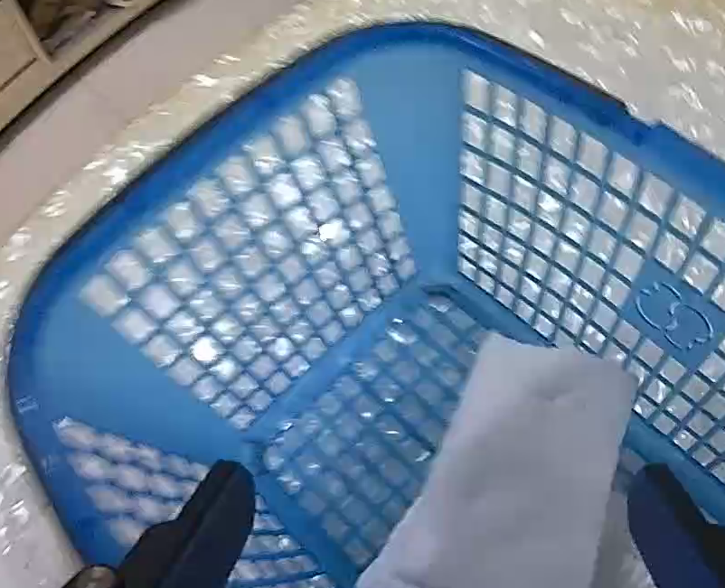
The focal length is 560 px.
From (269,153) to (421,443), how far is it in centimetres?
13.7

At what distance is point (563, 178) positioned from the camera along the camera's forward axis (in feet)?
0.550

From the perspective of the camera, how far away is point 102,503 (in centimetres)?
12.3

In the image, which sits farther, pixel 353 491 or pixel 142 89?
pixel 142 89

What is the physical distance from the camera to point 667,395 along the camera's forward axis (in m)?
0.192

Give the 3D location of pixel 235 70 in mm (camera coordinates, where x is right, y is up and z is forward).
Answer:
(-102, 171, 397)

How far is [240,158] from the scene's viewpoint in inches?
6.55

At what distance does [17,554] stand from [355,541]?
200 millimetres

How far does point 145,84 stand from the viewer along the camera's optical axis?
1.189 m

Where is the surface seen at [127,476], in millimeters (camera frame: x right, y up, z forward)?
(-70, -52, 146)

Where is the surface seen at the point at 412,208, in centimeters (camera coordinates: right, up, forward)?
(2.0, 3.5, 22.4)

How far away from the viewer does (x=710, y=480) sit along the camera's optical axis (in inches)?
7.52

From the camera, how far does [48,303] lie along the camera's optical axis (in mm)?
141

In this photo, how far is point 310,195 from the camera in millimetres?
194

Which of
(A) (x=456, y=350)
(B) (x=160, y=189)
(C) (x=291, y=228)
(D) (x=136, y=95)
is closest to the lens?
(B) (x=160, y=189)

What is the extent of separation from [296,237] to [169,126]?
24.0cm

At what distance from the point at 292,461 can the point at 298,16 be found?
35.6cm

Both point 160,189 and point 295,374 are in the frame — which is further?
point 295,374

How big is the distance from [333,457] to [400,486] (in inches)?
1.29

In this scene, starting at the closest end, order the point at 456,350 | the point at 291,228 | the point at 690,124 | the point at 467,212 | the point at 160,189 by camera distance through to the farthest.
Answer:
the point at 160,189 → the point at 291,228 → the point at 467,212 → the point at 456,350 → the point at 690,124

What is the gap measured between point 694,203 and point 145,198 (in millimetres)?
155

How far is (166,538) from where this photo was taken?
0.082 m

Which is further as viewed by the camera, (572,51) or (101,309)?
(572,51)
